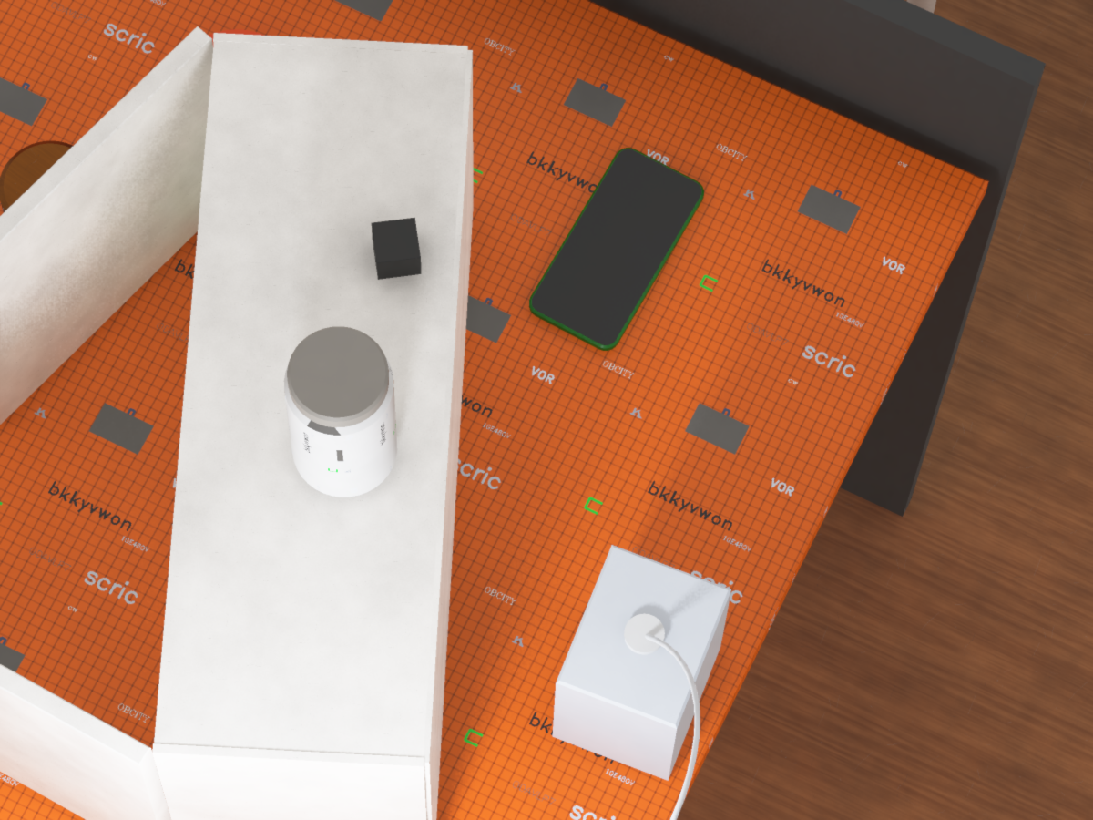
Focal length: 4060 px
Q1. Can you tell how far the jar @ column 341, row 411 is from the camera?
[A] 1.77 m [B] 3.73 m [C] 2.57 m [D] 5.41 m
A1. [C]

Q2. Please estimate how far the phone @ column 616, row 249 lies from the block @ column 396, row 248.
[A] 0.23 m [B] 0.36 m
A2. [B]

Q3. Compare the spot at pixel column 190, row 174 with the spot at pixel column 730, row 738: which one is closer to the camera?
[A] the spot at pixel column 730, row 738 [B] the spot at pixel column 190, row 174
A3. [B]

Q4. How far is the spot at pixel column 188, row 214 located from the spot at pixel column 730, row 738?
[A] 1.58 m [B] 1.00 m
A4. [B]

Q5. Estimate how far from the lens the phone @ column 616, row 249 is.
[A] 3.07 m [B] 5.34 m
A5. [A]

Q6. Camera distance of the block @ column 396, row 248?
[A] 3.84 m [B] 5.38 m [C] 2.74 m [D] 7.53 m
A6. [C]

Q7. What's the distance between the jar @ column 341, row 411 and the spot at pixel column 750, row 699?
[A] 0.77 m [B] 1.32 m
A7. [B]

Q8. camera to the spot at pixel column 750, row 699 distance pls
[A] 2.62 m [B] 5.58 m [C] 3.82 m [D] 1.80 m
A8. [C]

